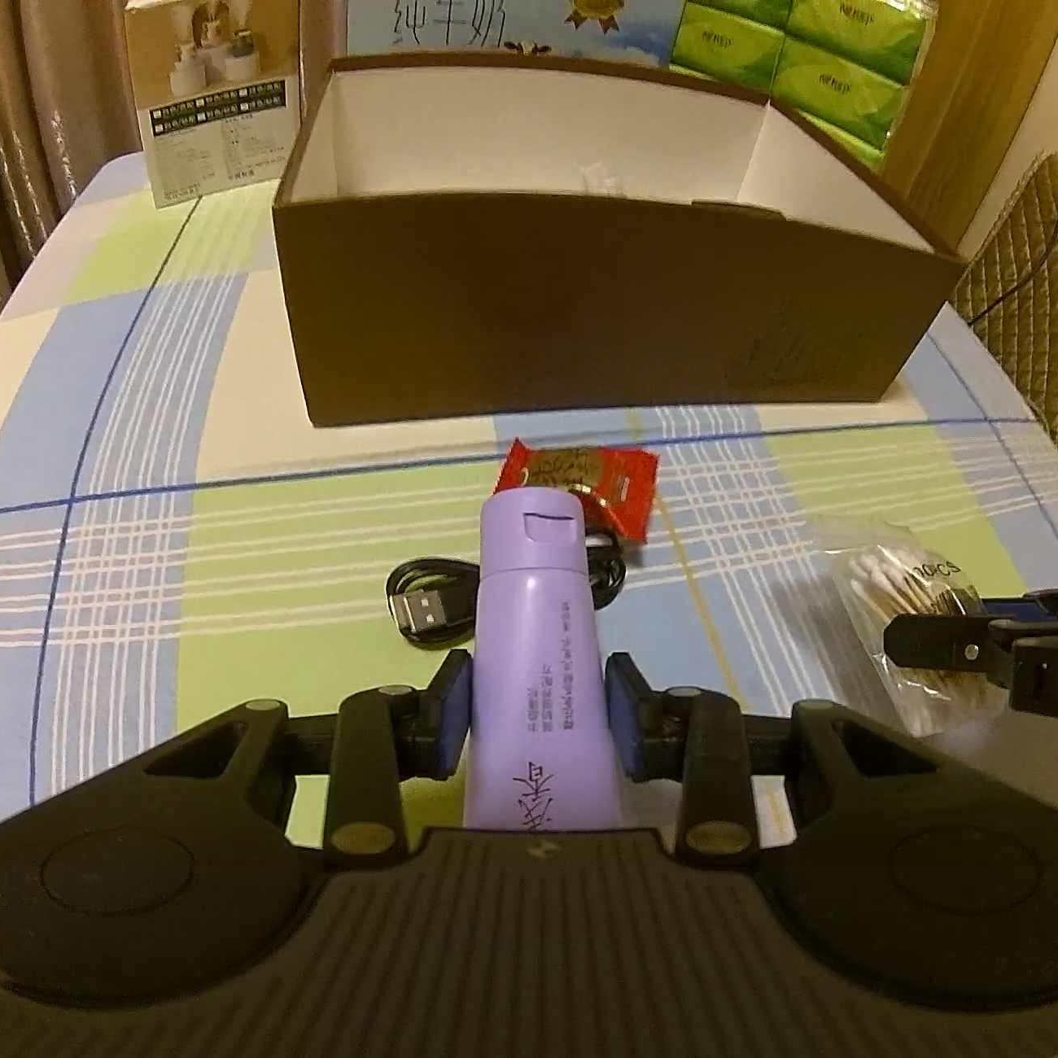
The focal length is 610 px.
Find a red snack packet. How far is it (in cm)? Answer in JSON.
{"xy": [591, 481], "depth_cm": 24.7}
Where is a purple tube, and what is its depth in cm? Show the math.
Position in the image: (538, 651)
Edge pixels: (474, 659), (601, 659)
Span in pixels = 601 - 474 = 127 px
Actual span ≈ 3.0 cm
Depth = focal length * actual span / span in pixels = 610 * 3.0 / 127 = 14.4 cm
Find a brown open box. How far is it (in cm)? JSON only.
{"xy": [591, 318], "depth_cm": 25.5}
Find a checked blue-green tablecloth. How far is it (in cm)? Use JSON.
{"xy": [150, 530], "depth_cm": 23.6}
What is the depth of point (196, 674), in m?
0.205
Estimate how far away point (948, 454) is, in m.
0.337
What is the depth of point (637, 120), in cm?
39.1
